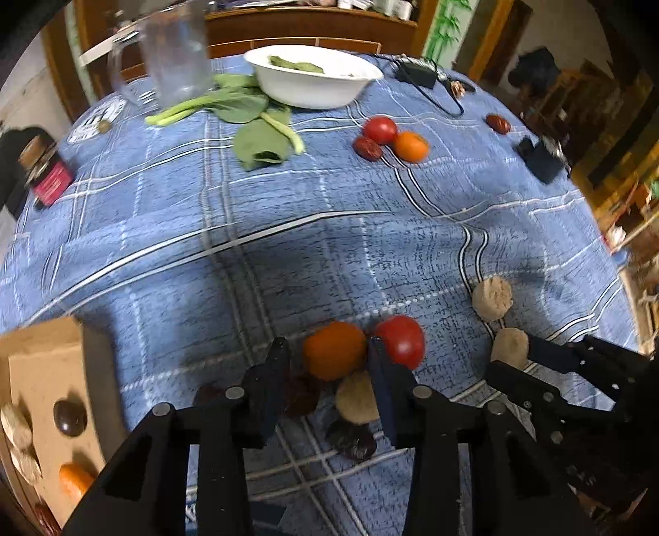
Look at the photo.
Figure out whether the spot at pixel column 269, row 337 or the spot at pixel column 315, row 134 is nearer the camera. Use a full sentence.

In the depth comparison of the spot at pixel column 315, row 134 and the spot at pixel column 269, row 337, the closer one is the spot at pixel column 269, row 337.

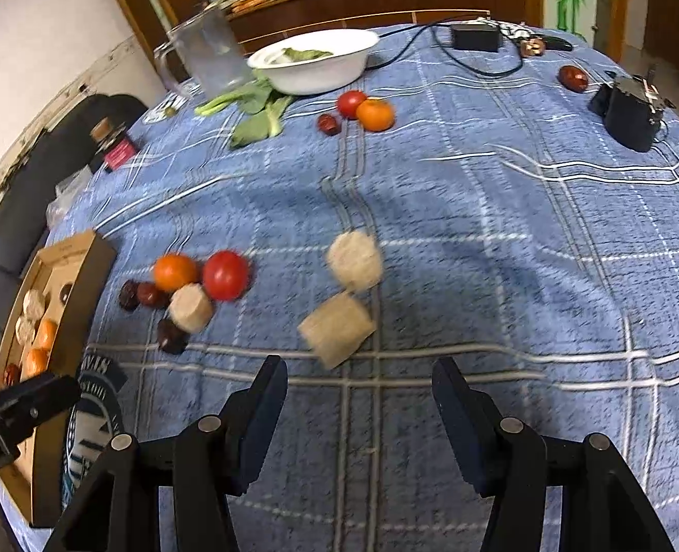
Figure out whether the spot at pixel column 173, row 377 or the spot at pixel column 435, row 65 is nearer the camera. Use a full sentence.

In the depth comparison of the spot at pixel column 435, row 65 and the spot at pixel column 173, row 377, the closer one is the spot at pixel column 173, row 377.

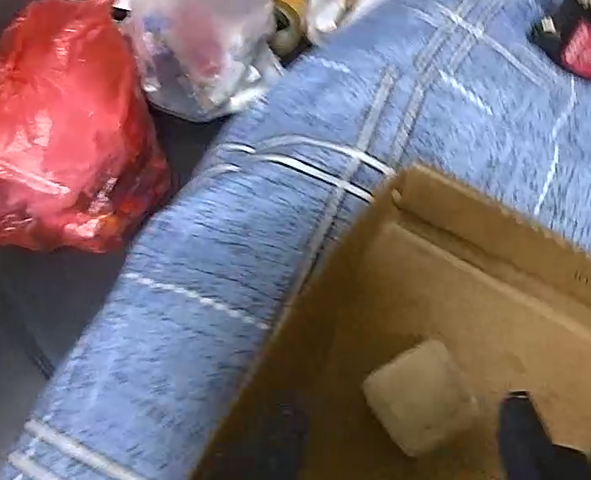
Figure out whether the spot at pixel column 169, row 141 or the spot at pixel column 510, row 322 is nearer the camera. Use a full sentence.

In the depth comparison of the spot at pixel column 510, row 322 and the spot at pixel column 169, row 141, the closer one is the spot at pixel column 510, row 322.

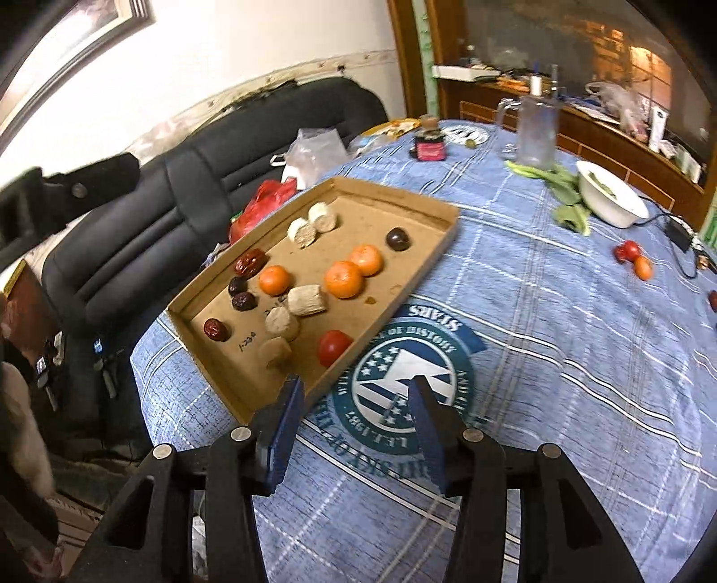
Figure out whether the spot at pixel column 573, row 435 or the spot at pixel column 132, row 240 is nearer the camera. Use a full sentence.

In the depth comparison of the spot at pixel column 132, row 240 and the spot at pixel column 573, row 435, the closer one is the spot at pixel column 573, row 435.

